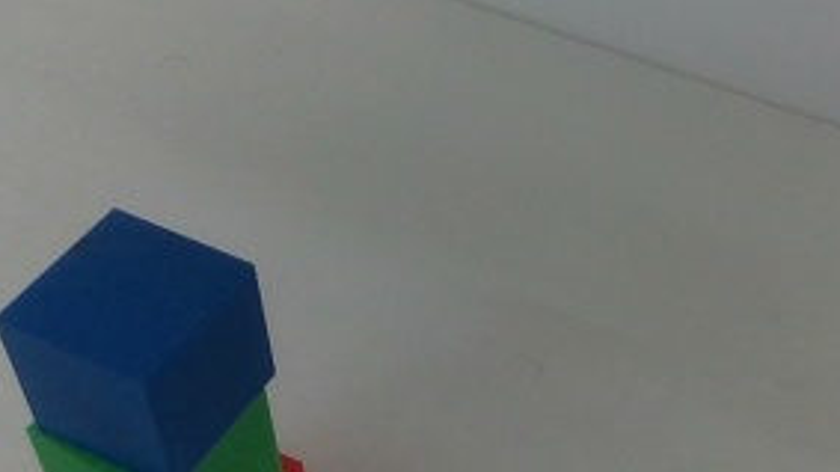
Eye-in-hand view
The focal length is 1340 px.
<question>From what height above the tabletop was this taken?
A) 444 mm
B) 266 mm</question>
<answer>A</answer>
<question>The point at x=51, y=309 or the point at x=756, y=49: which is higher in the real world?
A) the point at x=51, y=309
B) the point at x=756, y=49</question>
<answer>A</answer>
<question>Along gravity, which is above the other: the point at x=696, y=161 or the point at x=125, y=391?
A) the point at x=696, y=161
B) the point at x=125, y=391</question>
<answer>B</answer>
